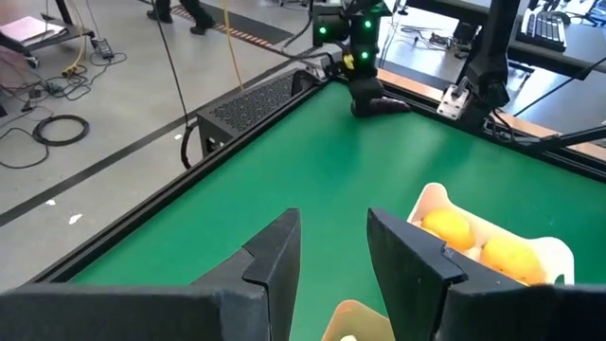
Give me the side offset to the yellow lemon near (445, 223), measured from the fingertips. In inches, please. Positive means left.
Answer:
-7.4
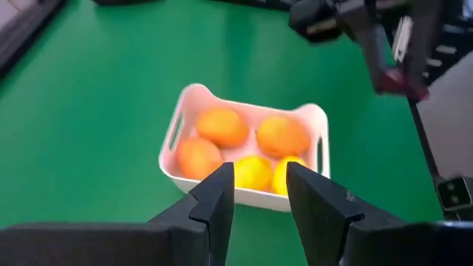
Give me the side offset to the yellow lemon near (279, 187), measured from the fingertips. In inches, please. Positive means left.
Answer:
-1.6
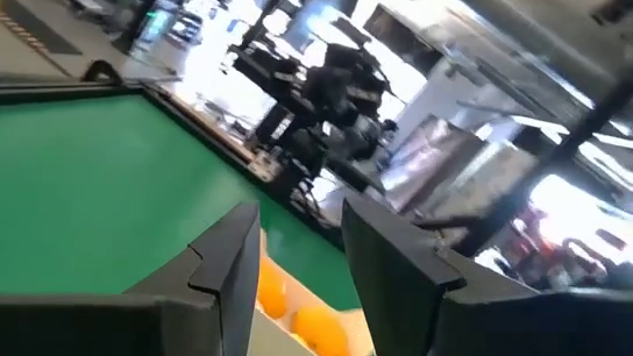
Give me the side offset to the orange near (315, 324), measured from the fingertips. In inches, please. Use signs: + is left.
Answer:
-1.8
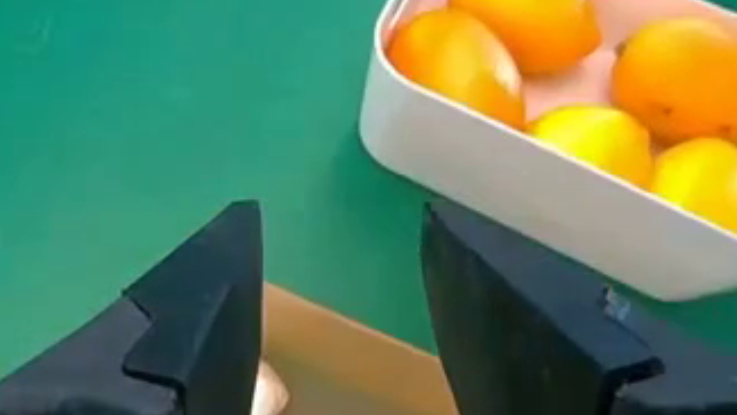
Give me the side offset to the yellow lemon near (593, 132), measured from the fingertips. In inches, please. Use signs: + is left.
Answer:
-5.0
